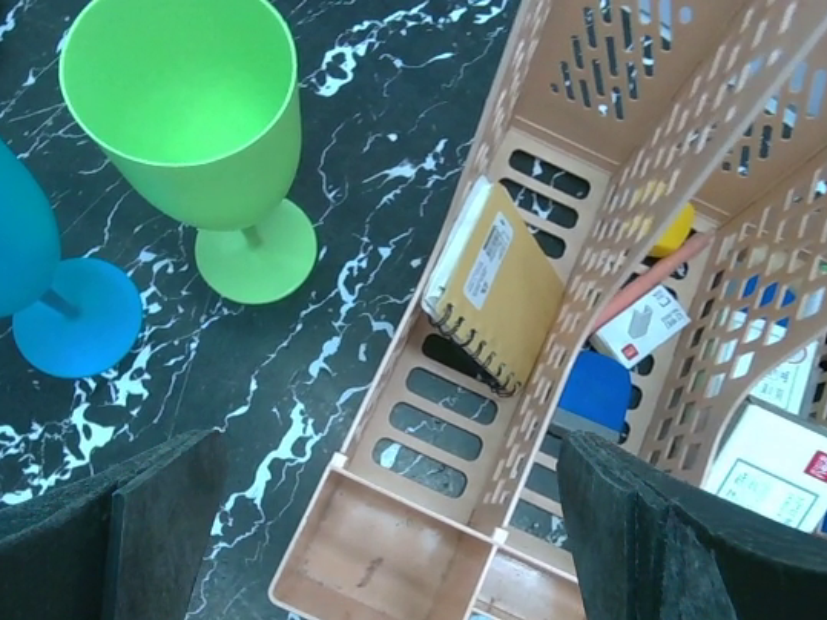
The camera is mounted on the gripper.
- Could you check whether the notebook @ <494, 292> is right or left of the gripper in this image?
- right
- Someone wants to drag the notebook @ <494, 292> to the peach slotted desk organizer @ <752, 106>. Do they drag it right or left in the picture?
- right
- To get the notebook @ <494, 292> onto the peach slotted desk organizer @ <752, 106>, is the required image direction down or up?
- up
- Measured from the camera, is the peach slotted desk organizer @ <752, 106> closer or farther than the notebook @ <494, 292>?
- closer
